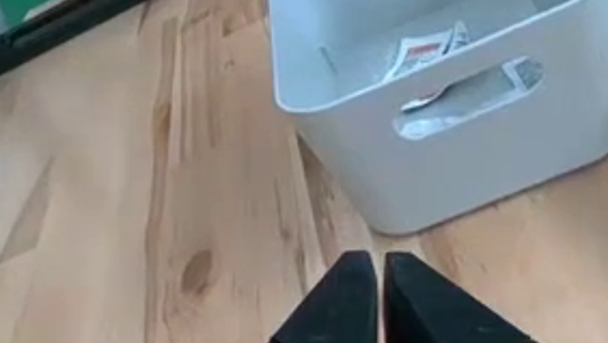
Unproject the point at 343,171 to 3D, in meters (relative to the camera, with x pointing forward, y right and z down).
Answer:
(0.286, 0.017, 0.000)

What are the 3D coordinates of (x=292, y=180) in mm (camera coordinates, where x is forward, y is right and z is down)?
(380, -6, 4)

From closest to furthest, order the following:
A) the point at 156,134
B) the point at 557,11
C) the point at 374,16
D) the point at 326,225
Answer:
1. the point at 557,11
2. the point at 326,225
3. the point at 374,16
4. the point at 156,134

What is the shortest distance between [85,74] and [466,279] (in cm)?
46.6

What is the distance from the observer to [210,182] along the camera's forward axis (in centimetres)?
41.4

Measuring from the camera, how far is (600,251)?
0.849 feet

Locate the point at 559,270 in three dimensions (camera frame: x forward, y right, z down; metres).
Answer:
(0.261, 0.096, 0.037)

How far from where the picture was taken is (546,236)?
275 mm

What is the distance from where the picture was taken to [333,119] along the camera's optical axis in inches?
10.28

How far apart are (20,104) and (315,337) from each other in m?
0.64

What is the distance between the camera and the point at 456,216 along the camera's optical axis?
0.30 meters

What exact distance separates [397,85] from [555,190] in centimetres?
9.0

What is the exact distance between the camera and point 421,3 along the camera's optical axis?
0.43 m

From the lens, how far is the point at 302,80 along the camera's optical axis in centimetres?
33.9

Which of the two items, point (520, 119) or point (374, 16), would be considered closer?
point (520, 119)

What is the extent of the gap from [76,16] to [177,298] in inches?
19.01

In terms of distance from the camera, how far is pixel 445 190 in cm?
29.1

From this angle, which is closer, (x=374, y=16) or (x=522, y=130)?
(x=522, y=130)

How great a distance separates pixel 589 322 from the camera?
24.0 centimetres

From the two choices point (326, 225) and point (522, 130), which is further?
point (326, 225)

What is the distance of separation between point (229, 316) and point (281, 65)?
11.6 cm

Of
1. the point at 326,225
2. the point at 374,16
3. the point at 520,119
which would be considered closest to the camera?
the point at 520,119

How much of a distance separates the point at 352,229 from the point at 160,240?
120 millimetres
